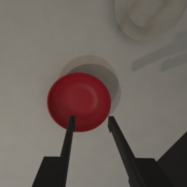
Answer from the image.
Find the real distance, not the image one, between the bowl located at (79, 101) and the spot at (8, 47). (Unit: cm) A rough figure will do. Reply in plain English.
Close to 23 centimetres.
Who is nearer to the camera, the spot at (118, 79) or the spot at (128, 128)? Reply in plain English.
That would be the spot at (118, 79).
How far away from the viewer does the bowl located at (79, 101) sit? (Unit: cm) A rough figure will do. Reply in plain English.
It's roughly 31 centimetres from the lens.
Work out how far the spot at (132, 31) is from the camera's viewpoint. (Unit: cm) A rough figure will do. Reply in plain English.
The spot at (132, 31) sits about 26 centimetres away.
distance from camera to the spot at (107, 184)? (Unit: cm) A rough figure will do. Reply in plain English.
42 centimetres, roughly.
